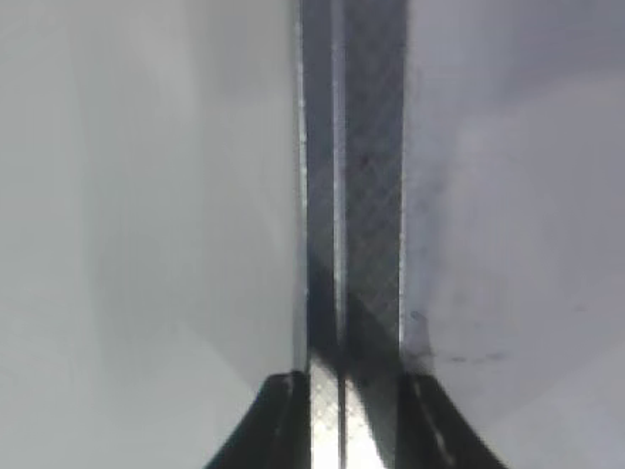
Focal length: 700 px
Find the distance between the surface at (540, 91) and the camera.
~105 millimeters
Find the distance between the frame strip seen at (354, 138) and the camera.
~105 millimeters
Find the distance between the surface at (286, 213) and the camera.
~111 millimeters
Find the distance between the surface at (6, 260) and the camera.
~117 millimeters
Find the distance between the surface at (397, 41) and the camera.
~101 millimeters
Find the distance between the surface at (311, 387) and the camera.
~118 millimeters
